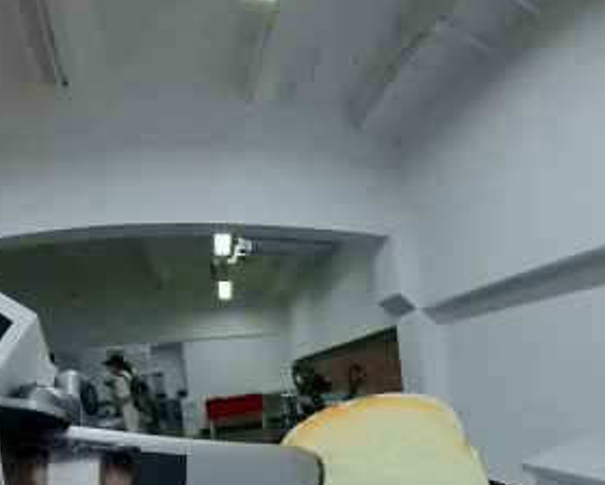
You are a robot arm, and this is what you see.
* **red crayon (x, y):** can't see any red crayon
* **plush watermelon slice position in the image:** no plush watermelon slice in this image
